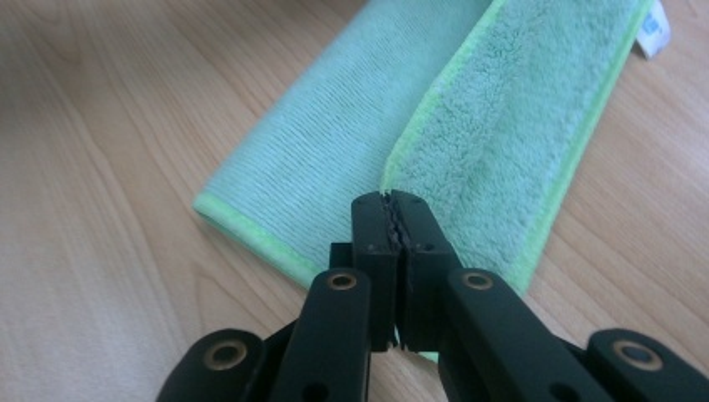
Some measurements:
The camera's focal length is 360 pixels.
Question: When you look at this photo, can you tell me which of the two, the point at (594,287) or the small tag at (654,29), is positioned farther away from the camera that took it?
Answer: Farther: the small tag at (654,29)

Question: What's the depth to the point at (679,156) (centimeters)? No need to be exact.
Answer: Roughly 16 cm.

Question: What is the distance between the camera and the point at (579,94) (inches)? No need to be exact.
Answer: Looks like 6 in.

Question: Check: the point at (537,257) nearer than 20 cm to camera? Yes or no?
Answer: yes

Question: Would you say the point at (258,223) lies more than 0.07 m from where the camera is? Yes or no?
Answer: yes

